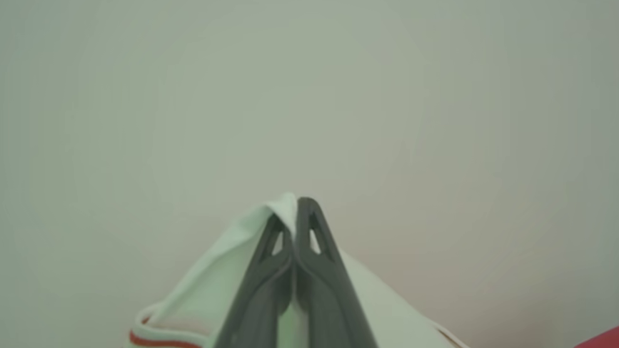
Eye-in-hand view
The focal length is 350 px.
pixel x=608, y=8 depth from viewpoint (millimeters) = 383
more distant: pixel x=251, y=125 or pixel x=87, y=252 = pixel x=251, y=125
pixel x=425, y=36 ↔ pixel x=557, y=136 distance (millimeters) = 214
